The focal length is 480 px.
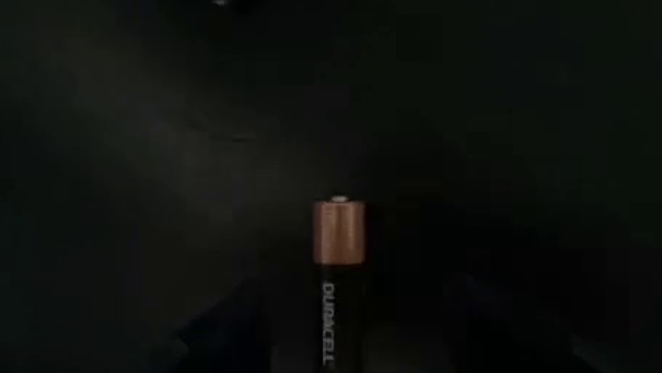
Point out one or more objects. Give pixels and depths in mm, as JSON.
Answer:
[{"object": "copper-topped battery", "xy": [338, 288], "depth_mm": 131}, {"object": "counter", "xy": [54, 237], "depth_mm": 154}]

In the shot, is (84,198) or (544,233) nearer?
(544,233)

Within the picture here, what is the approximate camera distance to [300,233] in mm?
141

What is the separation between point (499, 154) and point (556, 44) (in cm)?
3.2

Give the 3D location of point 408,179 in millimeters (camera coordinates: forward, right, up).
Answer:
(136, 22, 2)

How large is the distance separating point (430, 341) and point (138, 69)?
4.81 inches

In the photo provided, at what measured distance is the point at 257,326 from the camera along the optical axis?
0.084m

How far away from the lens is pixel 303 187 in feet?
0.463

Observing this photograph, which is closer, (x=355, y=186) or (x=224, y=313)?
(x=224, y=313)

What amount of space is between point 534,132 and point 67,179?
14.5 cm

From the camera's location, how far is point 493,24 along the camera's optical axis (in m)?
0.133

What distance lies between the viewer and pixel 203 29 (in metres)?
0.146

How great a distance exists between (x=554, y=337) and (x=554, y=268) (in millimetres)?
65

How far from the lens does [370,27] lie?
5.46 inches

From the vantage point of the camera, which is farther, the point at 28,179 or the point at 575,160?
the point at 28,179

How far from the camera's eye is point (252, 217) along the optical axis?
0.471ft

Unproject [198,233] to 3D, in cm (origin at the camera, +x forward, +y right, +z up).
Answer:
(14.6, -4.2, -1.5)

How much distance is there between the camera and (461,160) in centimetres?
13.4
